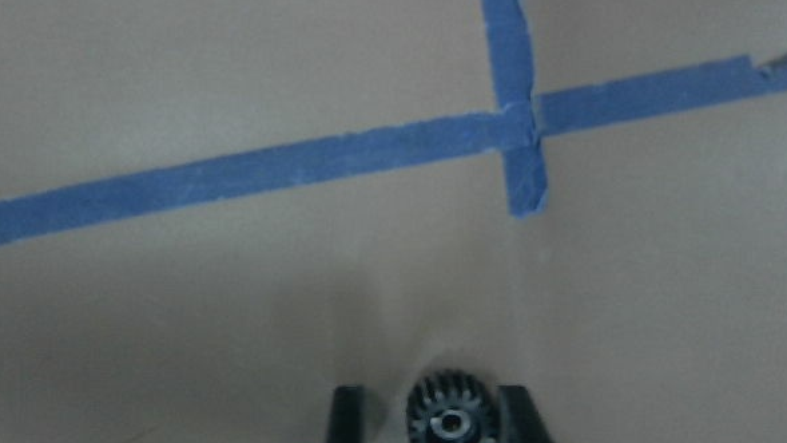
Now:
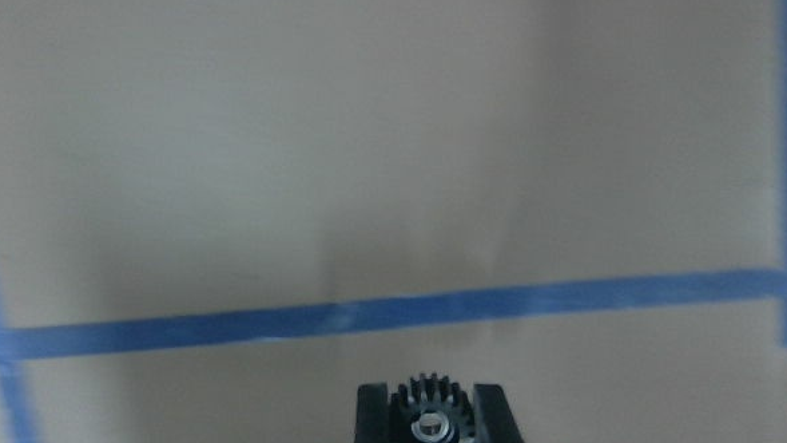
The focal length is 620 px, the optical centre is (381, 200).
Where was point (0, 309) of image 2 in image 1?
out of view
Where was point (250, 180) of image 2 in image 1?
out of view
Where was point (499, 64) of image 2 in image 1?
out of view
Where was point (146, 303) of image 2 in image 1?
out of view
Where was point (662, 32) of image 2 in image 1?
out of view
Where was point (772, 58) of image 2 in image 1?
out of view
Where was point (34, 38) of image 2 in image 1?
out of view
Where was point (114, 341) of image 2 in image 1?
out of view
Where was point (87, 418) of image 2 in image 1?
out of view
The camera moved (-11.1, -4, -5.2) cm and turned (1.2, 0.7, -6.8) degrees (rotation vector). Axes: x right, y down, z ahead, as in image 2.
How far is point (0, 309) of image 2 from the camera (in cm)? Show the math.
In image 1: out of view, so can't triangulate
Depth ≈ 19.1 cm
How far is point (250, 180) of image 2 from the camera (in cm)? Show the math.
In image 1: out of view, so can't triangulate
Depth ≈ 18.5 cm
